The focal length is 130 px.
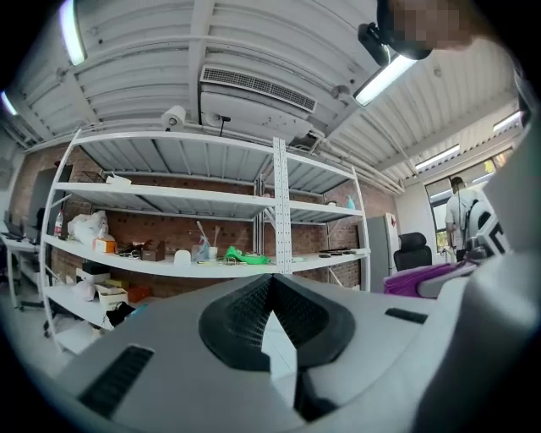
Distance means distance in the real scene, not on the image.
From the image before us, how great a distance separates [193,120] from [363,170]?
3.134m

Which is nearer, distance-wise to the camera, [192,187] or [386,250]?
[192,187]

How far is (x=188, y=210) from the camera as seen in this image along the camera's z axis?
1072mm

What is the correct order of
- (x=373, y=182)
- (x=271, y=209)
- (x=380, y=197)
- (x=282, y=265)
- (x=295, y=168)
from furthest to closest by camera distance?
(x=380, y=197) > (x=373, y=182) > (x=295, y=168) > (x=271, y=209) > (x=282, y=265)

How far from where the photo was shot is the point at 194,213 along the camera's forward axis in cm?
113.0

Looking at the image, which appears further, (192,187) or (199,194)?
(192,187)

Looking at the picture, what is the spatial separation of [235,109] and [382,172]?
139.35 inches

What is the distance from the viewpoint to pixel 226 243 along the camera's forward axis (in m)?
1.265

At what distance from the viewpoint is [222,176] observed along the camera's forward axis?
4.218ft

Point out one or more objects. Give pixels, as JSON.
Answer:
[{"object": "point", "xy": [274, 326]}]

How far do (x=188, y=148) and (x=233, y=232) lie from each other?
897 millimetres

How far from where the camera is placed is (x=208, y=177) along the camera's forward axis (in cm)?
126.9

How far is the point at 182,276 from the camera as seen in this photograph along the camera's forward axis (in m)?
0.526

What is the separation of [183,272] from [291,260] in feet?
2.037

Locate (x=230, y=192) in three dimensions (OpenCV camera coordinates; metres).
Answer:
(-0.456, -0.241, 1.405)

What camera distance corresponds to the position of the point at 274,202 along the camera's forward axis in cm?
82.4

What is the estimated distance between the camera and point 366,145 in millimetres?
2001

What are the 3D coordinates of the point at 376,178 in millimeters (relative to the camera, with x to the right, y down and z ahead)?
(2492, -835, 2430)
